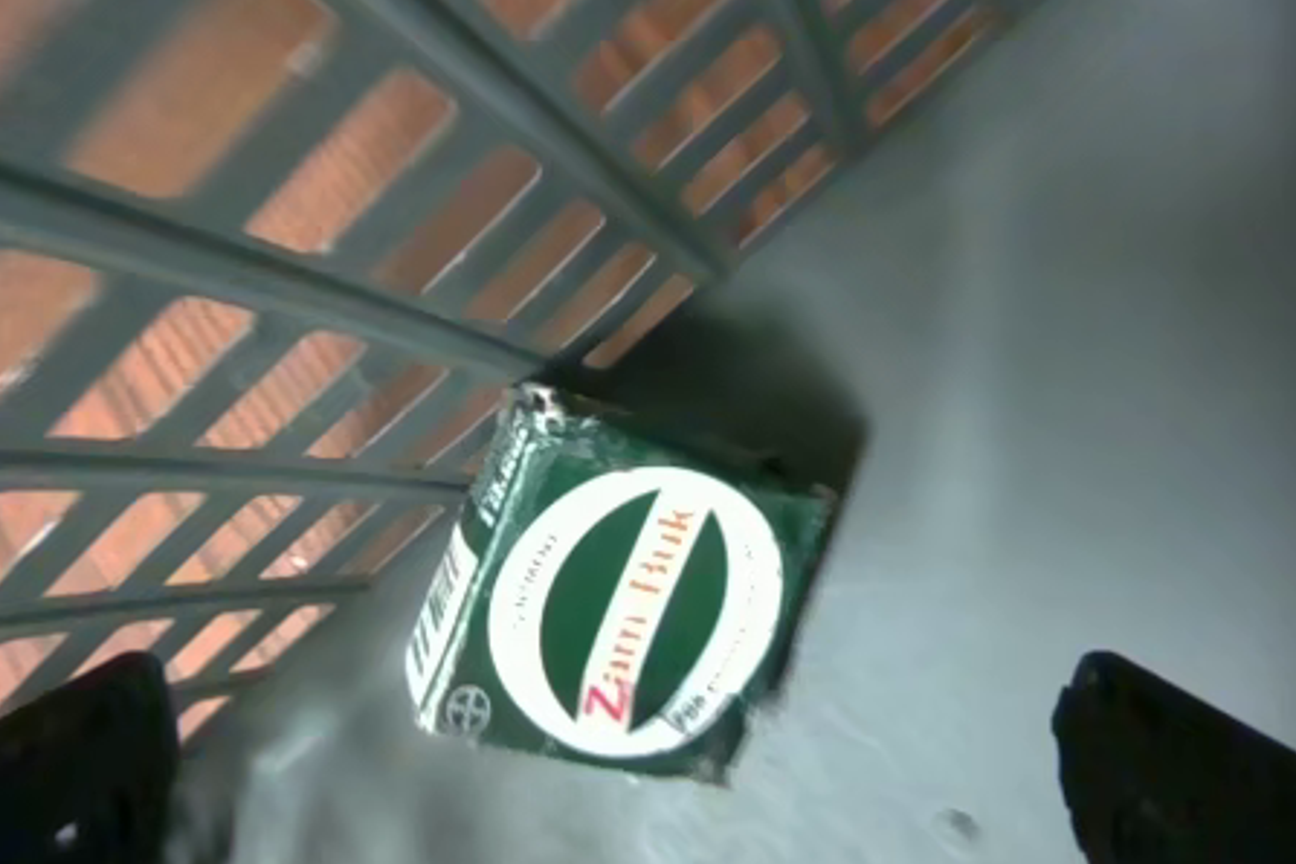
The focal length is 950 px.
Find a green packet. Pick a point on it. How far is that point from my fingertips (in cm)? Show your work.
Where the fingertips would meet: at (597, 712), depth ≈ 9.5 cm
Green packet: at (604, 633), depth ≈ 17.0 cm
Ahead = object depth − fingertip depth = 17.0 − 9.5 = 7.5 cm
Right of the fingertips ≈ 0.1 cm
Down from the fingertips ≈ 1.2 cm
Straight-line distance = √(ahead² + right² + down²) = √(7.5² + 0.1² + 1.2²) = 7.6 cm
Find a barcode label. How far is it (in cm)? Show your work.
Location: (447, 592)
Edges: (411, 688), (467, 545)
Apparent size = √((467 − 411)² + (688 − 545)²) = 154 px
Real size ≈ 2.9 cm
Depth = focal length × real size ÷ apparent size = 950 × 2.9 ÷ 154 = 17.9 cm
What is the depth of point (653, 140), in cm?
14.5
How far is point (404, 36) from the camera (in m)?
0.097
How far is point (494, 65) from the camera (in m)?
0.109
